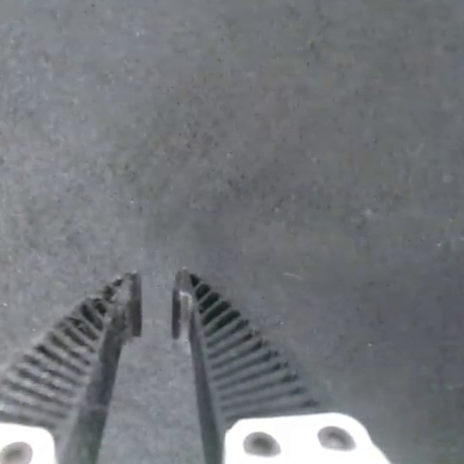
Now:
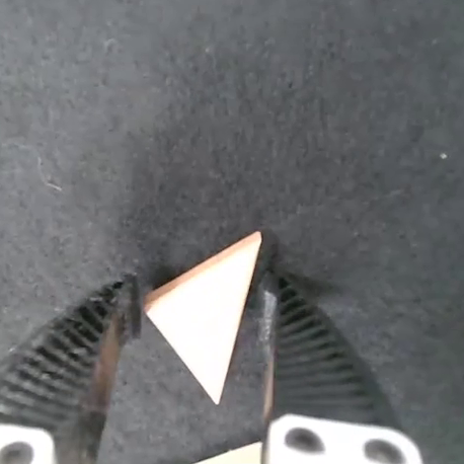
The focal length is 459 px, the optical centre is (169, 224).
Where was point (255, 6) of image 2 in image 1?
out of view
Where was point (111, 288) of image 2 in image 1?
on the gripper
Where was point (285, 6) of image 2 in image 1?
out of view
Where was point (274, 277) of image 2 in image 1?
moved
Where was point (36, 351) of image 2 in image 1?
on the gripper
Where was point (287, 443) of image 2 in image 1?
on the gripper
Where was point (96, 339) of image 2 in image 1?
on the gripper
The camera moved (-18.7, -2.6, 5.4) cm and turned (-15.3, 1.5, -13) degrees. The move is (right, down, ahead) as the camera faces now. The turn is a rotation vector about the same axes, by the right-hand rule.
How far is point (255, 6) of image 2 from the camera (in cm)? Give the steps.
Same point in image 1: out of view, so can't triangulate
Estimated depth: about 9.9 cm
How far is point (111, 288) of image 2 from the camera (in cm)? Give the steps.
Same point in image 1: it moves with the camera, so can't triangulate
Estimated depth: about 11.7 cm
